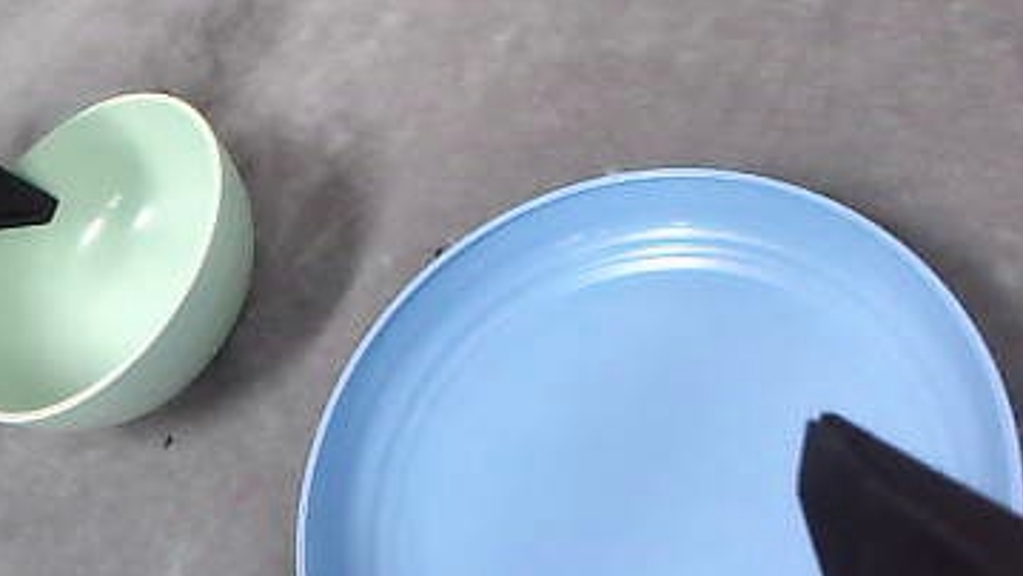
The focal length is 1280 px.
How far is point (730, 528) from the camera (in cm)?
34.7
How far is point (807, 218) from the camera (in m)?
0.367
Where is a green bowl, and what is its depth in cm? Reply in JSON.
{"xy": [81, 323], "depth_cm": 51.9}
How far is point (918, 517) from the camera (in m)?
0.100
